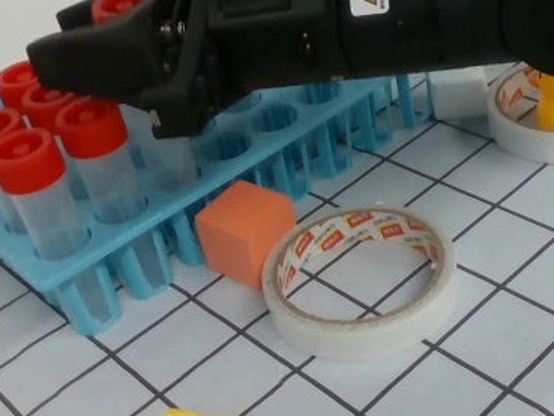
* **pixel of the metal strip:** not in frame
